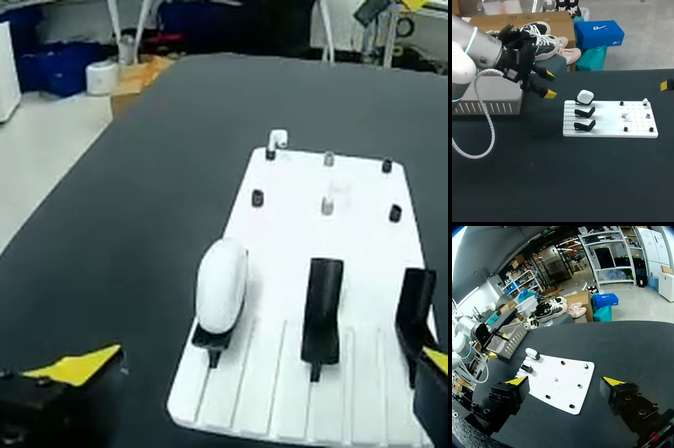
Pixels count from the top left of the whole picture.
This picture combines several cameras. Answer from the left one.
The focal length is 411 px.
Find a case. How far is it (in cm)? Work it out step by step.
Location: (220, 289)
Opposite edges: (215, 334), (226, 238)
Size in pixels = sqrt((226 - 215)**2 + (334 - 238)**2) = 97 px
Physical size ~ 5.5 cm
Distance from the camera = focal length * physical size / size in pixels = 411 * 5.5 / 97 = 23.3 cm
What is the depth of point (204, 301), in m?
0.214
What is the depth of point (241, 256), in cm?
23.4
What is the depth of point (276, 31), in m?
2.029
